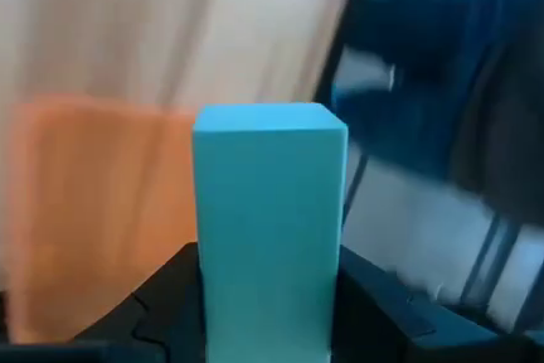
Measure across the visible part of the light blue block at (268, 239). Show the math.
Real size ≈ 2.8 cm
Opposite edges: (200, 241), (339, 238)
Size in pixels = sqrt((339 - 200)^2 + (241 - 238)^2) = 139 px
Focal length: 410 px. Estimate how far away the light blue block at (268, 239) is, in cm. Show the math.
Depth = focal length * real size / size in pixels = 410 * 2.8 / 139 = 8.3 cm
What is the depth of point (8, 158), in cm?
22.2
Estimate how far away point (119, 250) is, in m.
0.285
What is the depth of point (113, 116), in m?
0.252
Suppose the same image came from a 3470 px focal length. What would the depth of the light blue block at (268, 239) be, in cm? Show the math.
Depth = focal length * real size / size in pixels = 3470 * 2.8 / 139 = 69.9 cm
